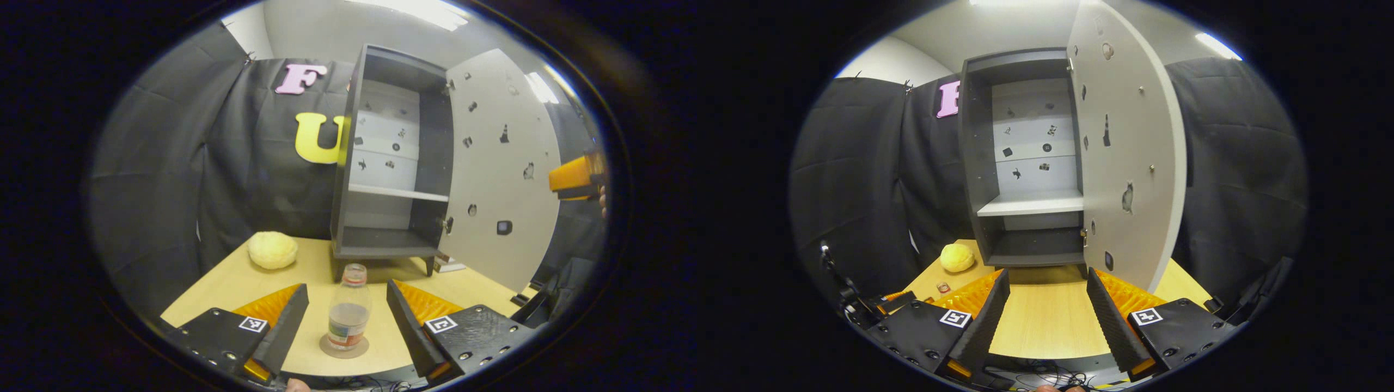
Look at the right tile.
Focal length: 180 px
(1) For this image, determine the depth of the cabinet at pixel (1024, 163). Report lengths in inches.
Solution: 28.4 in
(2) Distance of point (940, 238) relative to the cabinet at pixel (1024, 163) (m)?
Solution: 0.629 m
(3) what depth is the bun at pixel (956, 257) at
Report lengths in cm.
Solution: 62.4 cm
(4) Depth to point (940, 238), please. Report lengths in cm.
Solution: 78.6 cm
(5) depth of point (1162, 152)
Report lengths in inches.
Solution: 4.7 in
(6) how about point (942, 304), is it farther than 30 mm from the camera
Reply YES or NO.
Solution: YES
